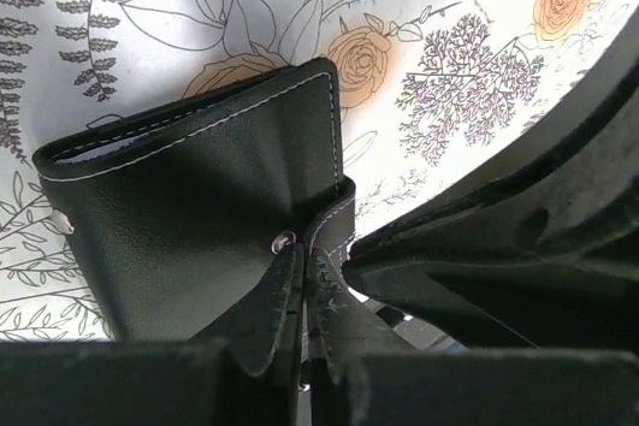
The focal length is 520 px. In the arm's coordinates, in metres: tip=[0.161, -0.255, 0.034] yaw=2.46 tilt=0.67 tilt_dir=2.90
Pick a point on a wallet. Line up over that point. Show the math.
Wallet: at (193, 185)
Going straight down, the gripper lands at: (286, 241)
Gap right in the picture ≈ -0.025 m
Gap up in the picture ≈ 0.030 m
Picture right, in the arm's axes = (cos(yaw), sin(yaw)) = (cos(2.46), sin(2.46)) = (-0.777, 0.630)
Picture up, in the arm's axes = (-sin(yaw), cos(yaw)) = (-0.630, -0.777)
Move = gap right * picture right + gap up * picture up = -0.025 * (-0.777, 0.630) + 0.030 * (-0.630, -0.777) = (0.001, -0.039) m
Target = tip + move = (0.161, -0.255) + (0.001, -0.039) = (0.162, -0.294) m
Length of the move = sqrt(0.001^2 + (-0.039)^2) = 0.039 m
Lined up before the move (within 0.02 m)? 0.039 >= 0.02, so no
